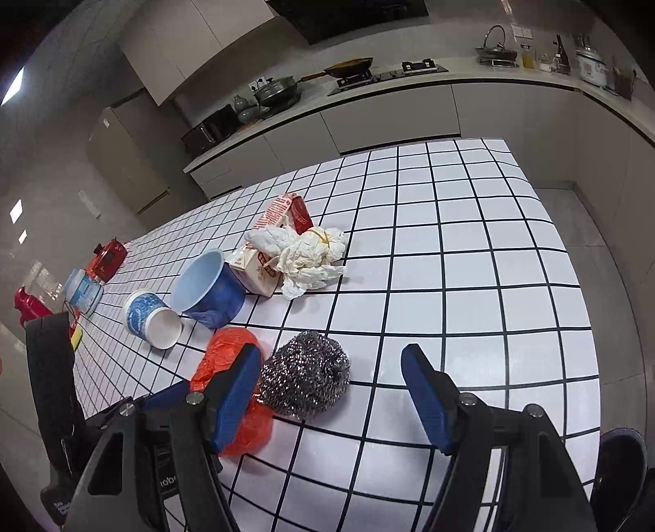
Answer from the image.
Need to know how much deeper point x=223, y=81 is than the scourer at x=305, y=375.
Answer: 1.386 m
So how far away from us is point x=500, y=420 in this picture?
Answer: 0.064 m
camera to point x=268, y=233 distance pls
Answer: 0.225 m
How far back from the lens is point x=262, y=89?
Answer: 1.373 m
Depth of point x=253, y=311 from the viewer?
Answer: 0.251 m
Point x=413, y=119 is how far from the camera?
Answer: 1.133 m
